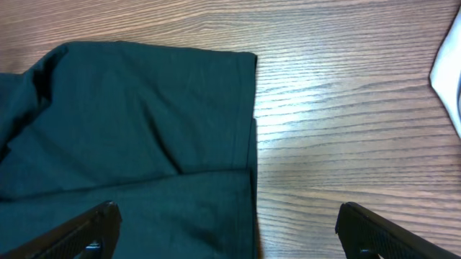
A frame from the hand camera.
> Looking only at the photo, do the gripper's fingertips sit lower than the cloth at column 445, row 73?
yes
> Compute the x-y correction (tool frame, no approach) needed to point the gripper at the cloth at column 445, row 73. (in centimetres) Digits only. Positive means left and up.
(-21.6, 2.6)
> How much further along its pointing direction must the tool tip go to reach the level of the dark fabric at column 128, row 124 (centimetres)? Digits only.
22.3
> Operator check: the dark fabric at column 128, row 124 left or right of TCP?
left
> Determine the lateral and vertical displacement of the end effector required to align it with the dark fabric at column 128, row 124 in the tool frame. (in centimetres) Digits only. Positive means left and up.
(14.0, -5.8)
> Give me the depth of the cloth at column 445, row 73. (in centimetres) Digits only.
23.2
